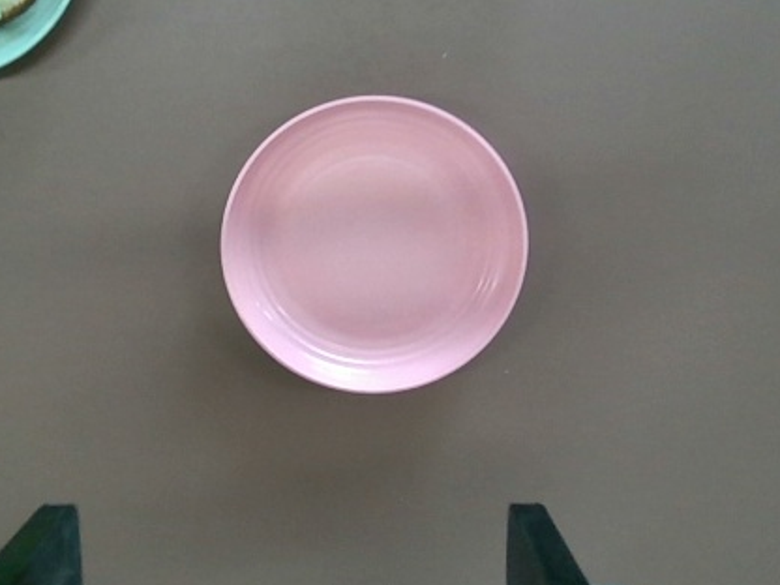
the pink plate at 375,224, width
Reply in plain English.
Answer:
My estimate is 19.7 centimetres.
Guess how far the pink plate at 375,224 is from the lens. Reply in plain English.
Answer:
It's about 49.1 centimetres away.
